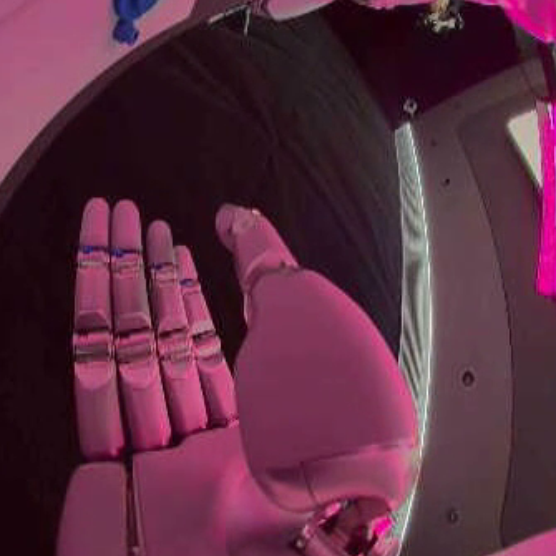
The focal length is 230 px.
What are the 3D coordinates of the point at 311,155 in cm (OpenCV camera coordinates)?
(17.6, -49.7, 108.3)

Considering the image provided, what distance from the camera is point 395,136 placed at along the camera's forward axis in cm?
260.3

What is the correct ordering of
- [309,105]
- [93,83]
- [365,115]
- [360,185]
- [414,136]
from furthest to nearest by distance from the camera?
[414,136] > [365,115] > [360,185] > [309,105] > [93,83]

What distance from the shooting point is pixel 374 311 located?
1.379 m

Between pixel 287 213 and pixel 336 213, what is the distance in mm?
389

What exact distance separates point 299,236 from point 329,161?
20.37 inches

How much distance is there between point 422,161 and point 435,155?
0.174 m

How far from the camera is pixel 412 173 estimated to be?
2.260m

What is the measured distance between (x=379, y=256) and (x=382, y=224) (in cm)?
27.3

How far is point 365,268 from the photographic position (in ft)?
4.442

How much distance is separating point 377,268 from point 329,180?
24.94 inches

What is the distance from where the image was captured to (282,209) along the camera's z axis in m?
0.885

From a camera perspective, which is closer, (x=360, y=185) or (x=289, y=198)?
(x=289, y=198)

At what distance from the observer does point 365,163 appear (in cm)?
162.6

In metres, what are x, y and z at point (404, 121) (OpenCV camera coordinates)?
(1.703, -1.648, 2.509)

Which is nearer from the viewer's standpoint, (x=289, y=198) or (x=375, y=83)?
(x=289, y=198)

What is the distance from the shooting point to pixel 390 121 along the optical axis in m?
2.573

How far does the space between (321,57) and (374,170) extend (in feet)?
2.741

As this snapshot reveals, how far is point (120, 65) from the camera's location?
0.572 feet

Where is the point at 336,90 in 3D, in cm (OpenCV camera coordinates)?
(46.7, -113.3, 148.0)

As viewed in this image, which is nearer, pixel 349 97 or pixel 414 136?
pixel 349 97

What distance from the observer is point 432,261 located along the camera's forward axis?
1834 mm

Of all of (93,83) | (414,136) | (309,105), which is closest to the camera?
(93,83)
